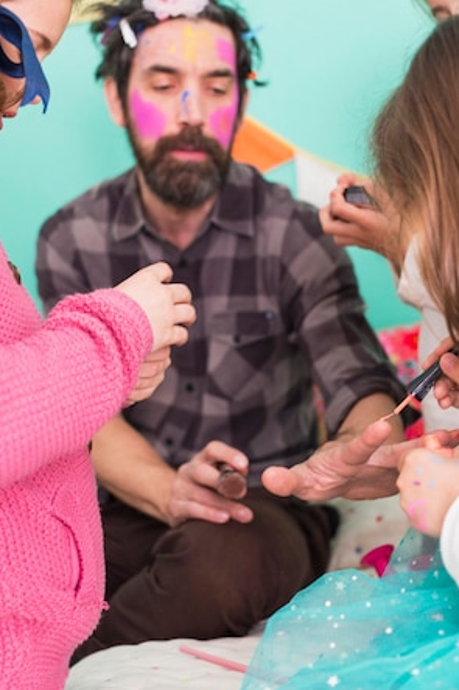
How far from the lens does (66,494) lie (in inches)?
43.1

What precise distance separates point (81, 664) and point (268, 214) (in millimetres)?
748

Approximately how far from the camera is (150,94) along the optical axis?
1804 millimetres

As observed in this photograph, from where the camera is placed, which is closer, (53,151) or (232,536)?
(232,536)

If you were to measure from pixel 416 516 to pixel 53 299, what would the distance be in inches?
41.1

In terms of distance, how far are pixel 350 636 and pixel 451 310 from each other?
298mm

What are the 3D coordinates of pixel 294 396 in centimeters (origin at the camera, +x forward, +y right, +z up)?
(183, 10, -8)

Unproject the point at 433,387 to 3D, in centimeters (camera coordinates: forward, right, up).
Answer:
(111, 20, -4)

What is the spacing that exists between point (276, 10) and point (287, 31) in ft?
0.15

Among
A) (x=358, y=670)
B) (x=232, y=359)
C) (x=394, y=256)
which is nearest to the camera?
(x=358, y=670)

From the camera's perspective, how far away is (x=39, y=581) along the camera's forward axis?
1.04 m

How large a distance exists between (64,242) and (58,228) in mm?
28

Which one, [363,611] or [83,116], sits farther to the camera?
[83,116]

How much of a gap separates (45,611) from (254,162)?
4.35ft

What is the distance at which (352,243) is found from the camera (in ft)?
5.05

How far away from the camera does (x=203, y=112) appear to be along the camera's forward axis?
5.87 ft

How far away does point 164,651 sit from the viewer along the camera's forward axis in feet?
4.57

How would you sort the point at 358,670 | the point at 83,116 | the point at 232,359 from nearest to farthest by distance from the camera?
the point at 358,670, the point at 232,359, the point at 83,116

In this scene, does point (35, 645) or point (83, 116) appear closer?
point (35, 645)

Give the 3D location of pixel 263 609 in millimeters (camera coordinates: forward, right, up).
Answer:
(1559, 45, -350)

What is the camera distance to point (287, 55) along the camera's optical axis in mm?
2153

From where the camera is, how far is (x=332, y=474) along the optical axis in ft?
4.09

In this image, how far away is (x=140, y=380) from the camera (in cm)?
113
